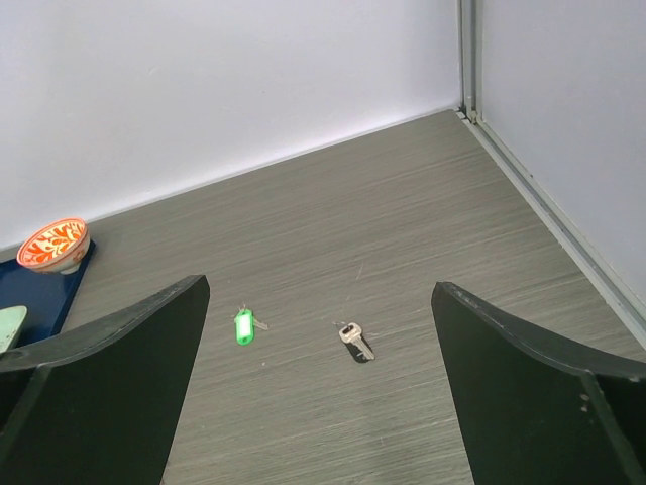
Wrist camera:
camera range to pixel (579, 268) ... 43.0 cm
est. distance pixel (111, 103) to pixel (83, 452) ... 71.3 cm
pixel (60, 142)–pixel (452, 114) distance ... 69.4 cm
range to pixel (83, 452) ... 7.6 cm
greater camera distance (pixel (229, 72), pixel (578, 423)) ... pixel (229, 72)
